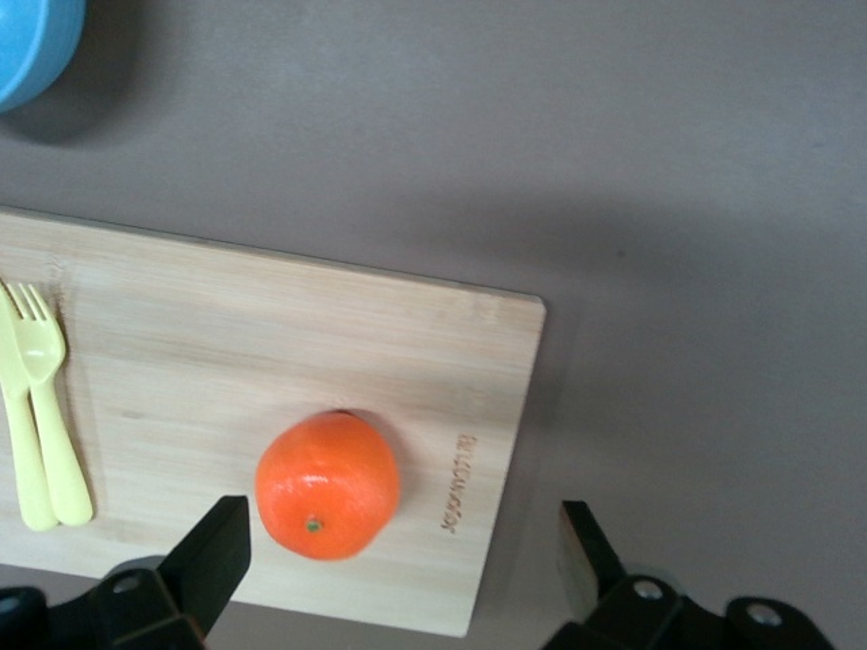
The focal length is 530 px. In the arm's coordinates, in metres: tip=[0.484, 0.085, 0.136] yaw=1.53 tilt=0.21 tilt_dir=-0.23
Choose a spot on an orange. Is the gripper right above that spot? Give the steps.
Orange: at (327, 477)
Spot straight below the gripper: (428, 373)
Gap right in the image ≈ -0.048 m
Gap up in the image ≈ -0.036 m
Image right, in the arm's axes = (cos(yaw), sin(yaw)) = (cos(1.53), sin(1.53)) = (0.041, 0.999)
Image up, in the arm's axes = (-sin(yaw), cos(yaw)) = (-0.999, 0.041)
Move = gap right × image right + gap up × image up = -0.048 × (0.041, 0.999) + (-0.036) × (-0.999, 0.041) = (0.034, -0.049) m
New position = tip + move = (0.484, 0.085) + (0.034, -0.049) = (0.518, 0.036) m
Length of the move = √(0.034² + (-0.049)²) = 0.060 m
Lined up (within 0.02 m)? 0.060 ≥ 0.02, so no
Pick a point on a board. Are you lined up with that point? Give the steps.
Board: at (206, 345)
Spot straight below the gripper: (428, 373)
Gap right in the image ≈ -0.123 m
Gap up in the image ≈ 0.016 m
Image right, in the arm's axes = (cos(yaw), sin(yaw)) = (cos(1.53), sin(1.53)) = (0.041, 0.999)
Image up, in the arm's axes = (-sin(yaw), cos(yaw)) = (-0.999, 0.041)
Move = gap right × image right + gap up × image up = -0.123 × (0.041, 0.999) + 0.016 × (-0.999, 0.041) = (-0.021, -0.122) m
New position = tip + move = (0.484, 0.085) + (-0.021, -0.122) = (0.463, -0.037) m
Length of the move = √((-0.021)² + (-0.122)²) = 0.124 m
Lined up (within 0.02 m)? 0.124 ≥ 0.02, so no
